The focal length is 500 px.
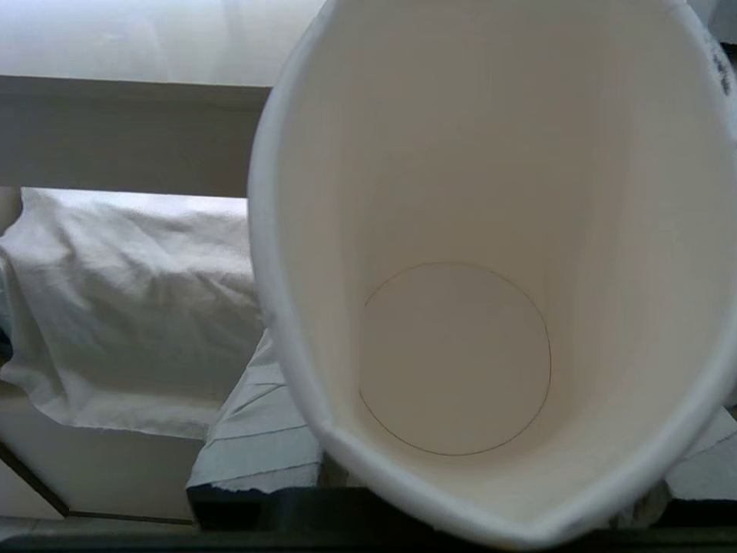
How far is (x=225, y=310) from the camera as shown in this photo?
0.71 m

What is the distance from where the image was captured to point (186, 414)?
738 millimetres

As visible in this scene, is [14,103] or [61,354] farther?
[61,354]

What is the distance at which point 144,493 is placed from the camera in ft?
3.02

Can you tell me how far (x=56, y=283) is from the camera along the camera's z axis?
73.5cm

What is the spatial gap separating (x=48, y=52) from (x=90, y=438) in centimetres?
59.8

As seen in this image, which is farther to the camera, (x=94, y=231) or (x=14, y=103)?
(x=94, y=231)

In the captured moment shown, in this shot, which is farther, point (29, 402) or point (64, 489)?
point (64, 489)

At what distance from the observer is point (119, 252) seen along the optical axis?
0.74 metres

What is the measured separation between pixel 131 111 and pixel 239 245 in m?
0.33

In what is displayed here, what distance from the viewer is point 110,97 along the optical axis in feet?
1.30

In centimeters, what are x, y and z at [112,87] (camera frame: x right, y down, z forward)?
(-19.1, -14.1, 39.0)

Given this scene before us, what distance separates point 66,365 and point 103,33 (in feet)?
1.66

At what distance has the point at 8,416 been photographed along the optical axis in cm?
79.2

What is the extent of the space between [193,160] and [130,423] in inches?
18.83

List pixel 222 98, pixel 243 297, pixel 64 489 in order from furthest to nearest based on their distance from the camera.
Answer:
pixel 64 489 → pixel 243 297 → pixel 222 98

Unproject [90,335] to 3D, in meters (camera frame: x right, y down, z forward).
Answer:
(-0.400, 0.085, 0.755)

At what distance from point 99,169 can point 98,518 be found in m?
0.87

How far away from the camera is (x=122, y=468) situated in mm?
860

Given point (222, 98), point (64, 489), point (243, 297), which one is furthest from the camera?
point (64, 489)

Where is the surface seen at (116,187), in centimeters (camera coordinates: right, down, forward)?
(-22.2, -7.9, 46.2)

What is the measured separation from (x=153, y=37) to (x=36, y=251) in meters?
0.44

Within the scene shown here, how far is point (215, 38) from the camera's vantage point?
17.60 inches
